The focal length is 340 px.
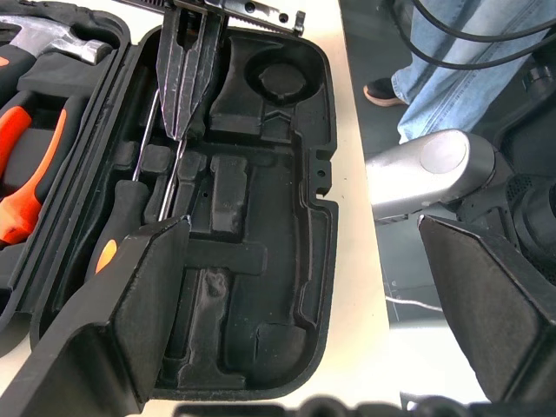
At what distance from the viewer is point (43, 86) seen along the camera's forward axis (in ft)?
0.743

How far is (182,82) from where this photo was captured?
0.646 feet

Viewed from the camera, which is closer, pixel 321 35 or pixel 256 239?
pixel 256 239

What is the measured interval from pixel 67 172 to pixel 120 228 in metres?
0.047

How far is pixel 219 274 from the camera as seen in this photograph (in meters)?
0.182

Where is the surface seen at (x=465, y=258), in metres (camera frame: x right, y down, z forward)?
(0.044, 0.012, 0.080)

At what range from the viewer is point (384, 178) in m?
0.454

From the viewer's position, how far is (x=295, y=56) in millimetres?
263

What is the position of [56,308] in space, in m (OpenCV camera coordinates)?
(-0.108, 0.049, 0.166)

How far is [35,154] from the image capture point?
20.6 cm

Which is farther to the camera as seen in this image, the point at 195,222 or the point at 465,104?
the point at 465,104

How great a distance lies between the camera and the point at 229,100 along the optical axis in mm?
232

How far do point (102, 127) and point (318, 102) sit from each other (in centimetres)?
14.2

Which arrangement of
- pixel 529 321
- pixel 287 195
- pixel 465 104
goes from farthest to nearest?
pixel 465 104 > pixel 287 195 > pixel 529 321

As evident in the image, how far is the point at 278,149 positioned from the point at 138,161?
91mm

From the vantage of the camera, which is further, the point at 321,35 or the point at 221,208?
the point at 321,35

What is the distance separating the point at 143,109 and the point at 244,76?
2.90 inches

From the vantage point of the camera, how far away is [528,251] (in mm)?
303

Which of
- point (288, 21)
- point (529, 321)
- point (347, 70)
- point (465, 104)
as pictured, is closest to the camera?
point (529, 321)

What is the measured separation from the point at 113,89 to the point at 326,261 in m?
0.177

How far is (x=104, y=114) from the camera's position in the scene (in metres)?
0.214

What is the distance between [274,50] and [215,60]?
8.0cm

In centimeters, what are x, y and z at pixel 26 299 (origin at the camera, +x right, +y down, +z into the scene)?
(-12.0, 4.3, 16.3)
